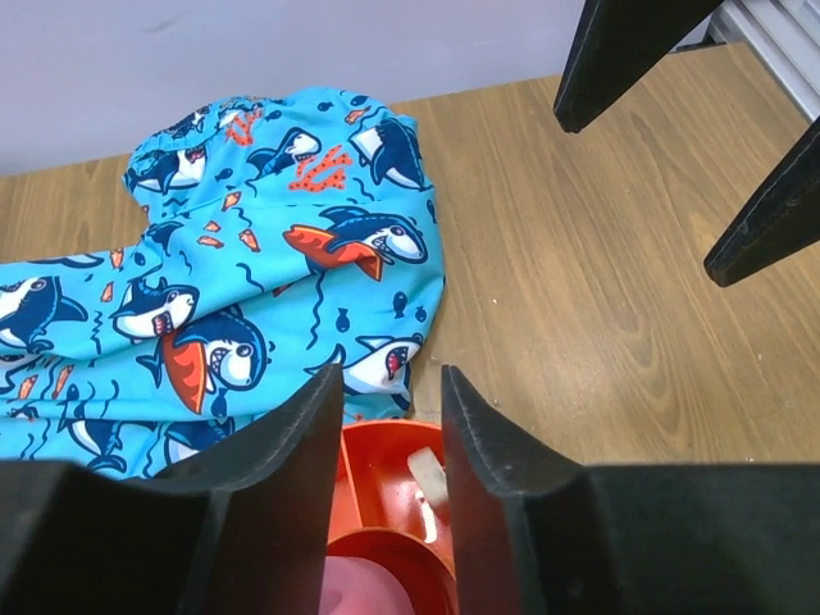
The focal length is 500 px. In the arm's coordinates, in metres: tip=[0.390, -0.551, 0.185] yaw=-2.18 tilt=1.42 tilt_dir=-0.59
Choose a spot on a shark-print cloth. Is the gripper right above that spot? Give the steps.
Shark-print cloth: pixel (286, 259)
Going straight down, the gripper lands at: (417, 443)
Gap right in the image ~ -0.081 m
Gap up in the image ~ 0.119 m
Image right, in the arm's axes = (cos(yaw), sin(yaw)) = (cos(-2.18), sin(-2.18)) = (-0.572, -0.820)
Image up, in the arm's axes = (-sin(yaw), cos(yaw)) = (0.820, -0.572)
Move = gap right * image right + gap up * image up = -0.081 * (-0.572, -0.820) + 0.119 * (0.820, -0.572) = (0.144, -0.002) m
Goal = tip + move = (0.390, -0.551) + (0.144, -0.002) = (0.534, -0.553) m
Length of the move = sqrt(0.144**2 + (-0.002)**2) = 0.144 m
Lined up (within 0.02 m)? 0.144 >= 0.02, so no
